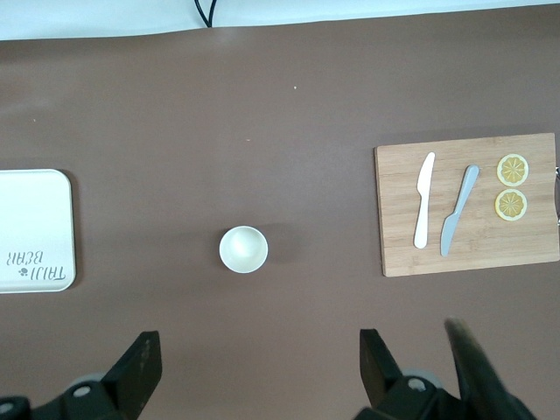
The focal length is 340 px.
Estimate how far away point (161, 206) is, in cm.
61.2
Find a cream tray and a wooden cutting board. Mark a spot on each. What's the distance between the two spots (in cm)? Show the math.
Cream tray: at (34, 210), depth ≈ 60.3 cm
Wooden cutting board: at (467, 206), depth ≈ 60.9 cm
Offset in the image plane ≈ 78.1 cm
Depth offset = 60.9 − 60.3 = 0.6 cm
Straight-line distance = √(offset in the image plane² + depth offset²) = √(78.1² + 0.6²) = 78.1 cm
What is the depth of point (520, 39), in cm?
61.2
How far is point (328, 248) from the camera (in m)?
0.624
